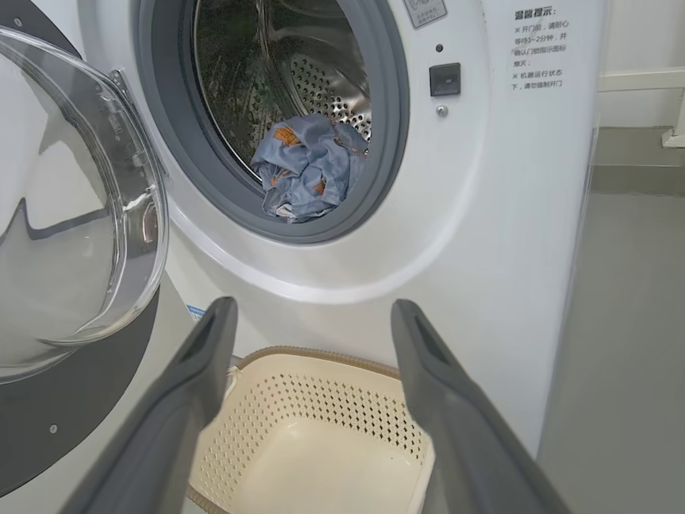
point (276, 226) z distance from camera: 459 millimeters
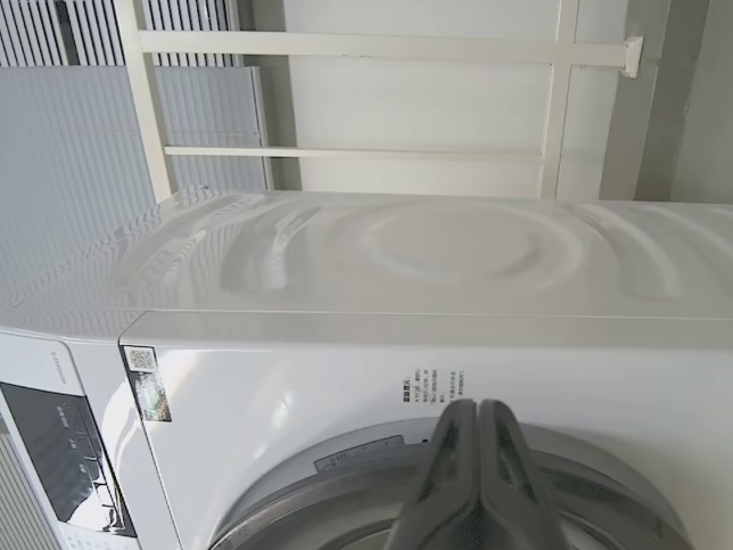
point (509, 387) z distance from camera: 379 millimeters
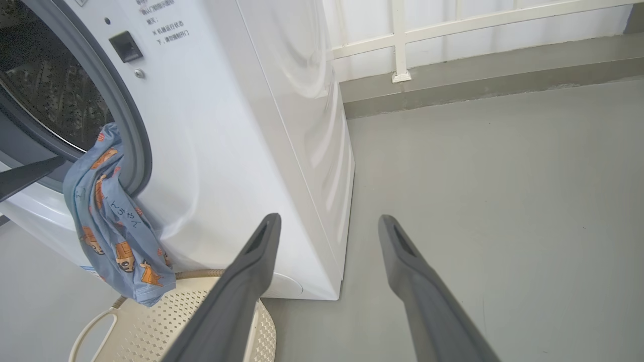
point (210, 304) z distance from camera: 62 millimeters
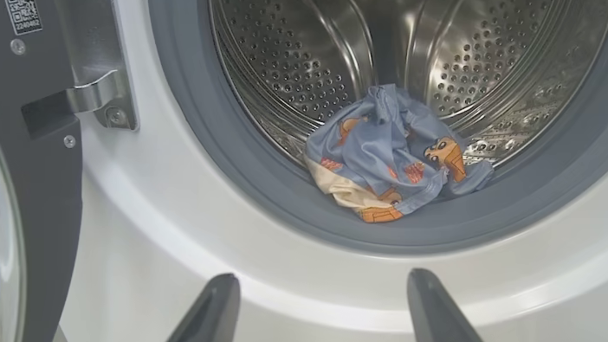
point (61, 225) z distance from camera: 244 millimeters
